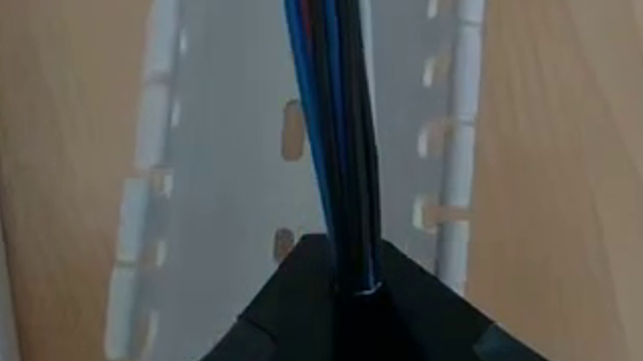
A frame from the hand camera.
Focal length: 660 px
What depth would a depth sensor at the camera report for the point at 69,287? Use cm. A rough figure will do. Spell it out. fourteen centimetres
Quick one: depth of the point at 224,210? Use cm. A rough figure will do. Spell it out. fourteen centimetres
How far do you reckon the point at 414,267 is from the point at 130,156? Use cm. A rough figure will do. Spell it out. seven centimetres
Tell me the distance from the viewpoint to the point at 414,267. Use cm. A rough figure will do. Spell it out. nine centimetres
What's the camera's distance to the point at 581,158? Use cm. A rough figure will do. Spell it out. fifteen centimetres
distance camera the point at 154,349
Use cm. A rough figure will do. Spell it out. fourteen centimetres
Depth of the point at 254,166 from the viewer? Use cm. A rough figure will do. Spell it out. fourteen centimetres
